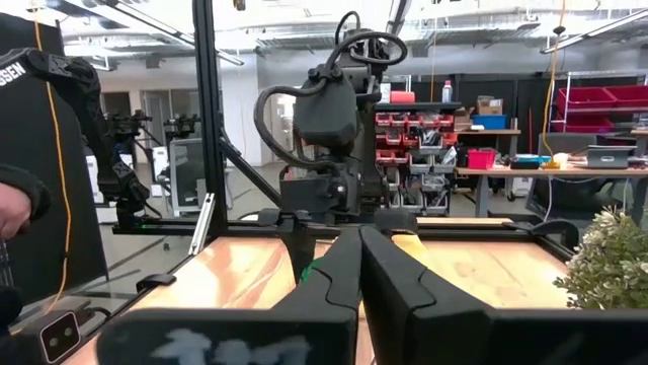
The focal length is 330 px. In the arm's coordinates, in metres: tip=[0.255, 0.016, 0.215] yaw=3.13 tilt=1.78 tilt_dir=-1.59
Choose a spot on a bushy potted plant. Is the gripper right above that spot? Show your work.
Bushy potted plant: pixel (603, 283)
Going straight down, the gripper lands: below the image
Error right in the image ~ 0.216 m
Error up in the image ~ 0.145 m
Image right, in the arm's axes = (cos(yaw), sin(yaw)) = (cos(3.13), sin(3.13)) = (-1.000, 0.012)
Image up, in the arm's axes = (-sin(yaw), cos(yaw)) = (-0.012, -1.000)
Move = error right * image right + error up * image up = 0.216 * (-1.000, 0.012) + 0.145 * (-0.012, -1.000) = (-0.218, -0.142) m
New position = tip + move = (0.255, 0.016) + (-0.218, -0.142) = (0.037, -0.126) m
Length of the move = sqrt((-0.218)**2 + (-0.142)**2) = 0.260 m
Lined up (within 0.02 m)? 0.260 >= 0.02, so no
